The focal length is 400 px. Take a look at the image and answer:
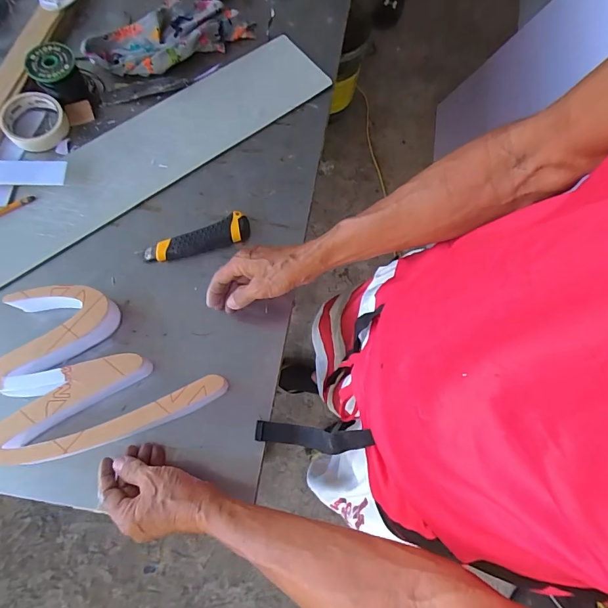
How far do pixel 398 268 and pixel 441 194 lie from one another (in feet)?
0.383

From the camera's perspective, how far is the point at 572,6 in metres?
1.243

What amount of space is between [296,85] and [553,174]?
1.601ft

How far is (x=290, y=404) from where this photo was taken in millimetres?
1237

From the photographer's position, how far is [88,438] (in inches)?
18.00

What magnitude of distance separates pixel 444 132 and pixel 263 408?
1532 millimetres

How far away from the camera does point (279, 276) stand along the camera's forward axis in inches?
18.54

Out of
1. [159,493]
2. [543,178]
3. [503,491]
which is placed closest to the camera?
[503,491]

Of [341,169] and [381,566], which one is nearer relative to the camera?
[381,566]

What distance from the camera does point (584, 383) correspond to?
19.4 centimetres

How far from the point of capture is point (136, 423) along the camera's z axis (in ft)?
1.530

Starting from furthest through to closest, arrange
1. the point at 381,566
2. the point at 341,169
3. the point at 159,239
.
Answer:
the point at 341,169, the point at 159,239, the point at 381,566

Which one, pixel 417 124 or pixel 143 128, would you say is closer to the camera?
pixel 143 128

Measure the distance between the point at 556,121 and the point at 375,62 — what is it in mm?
1639

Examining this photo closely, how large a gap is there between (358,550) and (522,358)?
208mm

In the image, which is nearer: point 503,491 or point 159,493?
point 503,491

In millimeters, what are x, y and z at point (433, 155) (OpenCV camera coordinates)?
(531, -607, 1654)

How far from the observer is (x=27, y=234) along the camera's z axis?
1.878 feet

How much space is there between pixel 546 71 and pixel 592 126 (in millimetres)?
1520

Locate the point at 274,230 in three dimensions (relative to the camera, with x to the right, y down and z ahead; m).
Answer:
(-0.044, -0.111, 0.606)

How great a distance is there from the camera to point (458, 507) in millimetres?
306

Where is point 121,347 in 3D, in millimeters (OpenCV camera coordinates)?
(-244, 57, 539)

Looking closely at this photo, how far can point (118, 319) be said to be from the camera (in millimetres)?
547
